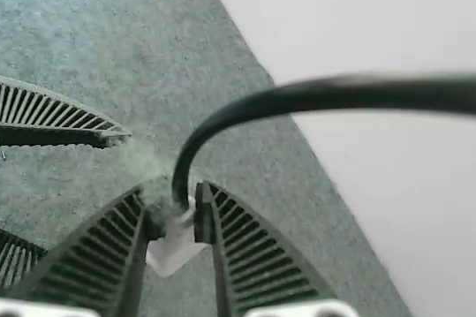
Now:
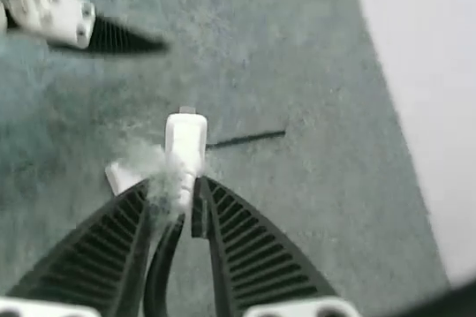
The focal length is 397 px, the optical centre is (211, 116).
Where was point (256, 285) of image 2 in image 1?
on the gripper
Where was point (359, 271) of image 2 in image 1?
out of view
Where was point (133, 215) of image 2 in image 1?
on the gripper
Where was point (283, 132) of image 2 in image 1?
hidden
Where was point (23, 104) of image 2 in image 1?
out of view
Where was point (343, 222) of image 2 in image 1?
hidden
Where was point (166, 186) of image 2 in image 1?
moved
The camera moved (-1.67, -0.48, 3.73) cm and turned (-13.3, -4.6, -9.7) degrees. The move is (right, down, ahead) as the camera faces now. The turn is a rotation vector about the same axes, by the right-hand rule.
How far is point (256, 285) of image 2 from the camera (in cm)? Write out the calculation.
In image 1: it moves with the camera, so can't triangulate
Depth ≈ 8.4 cm
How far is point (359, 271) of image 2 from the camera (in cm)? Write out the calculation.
In image 1: out of view, so can't triangulate
Depth ≈ 41.9 cm
